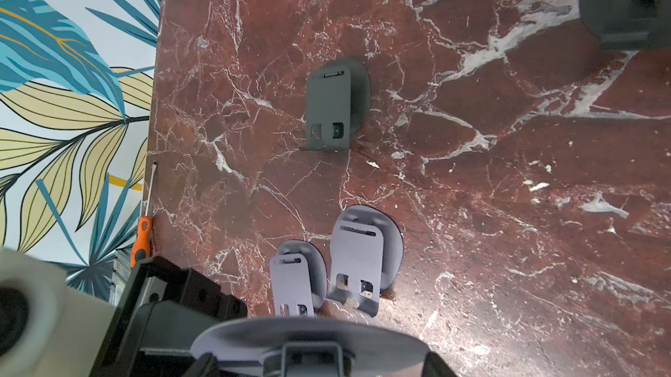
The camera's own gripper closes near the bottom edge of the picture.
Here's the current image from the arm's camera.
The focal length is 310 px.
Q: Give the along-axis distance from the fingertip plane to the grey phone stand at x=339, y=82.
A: 271 mm
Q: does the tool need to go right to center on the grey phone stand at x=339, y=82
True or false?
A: true
